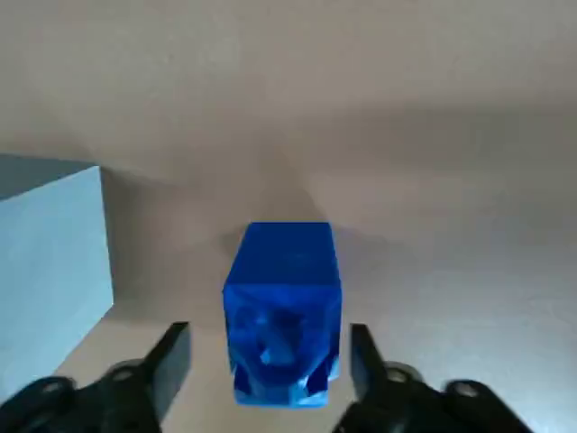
Q: How wide does the hand have to open to take the blue toy (centimetres)? Number only.
A: 4.1
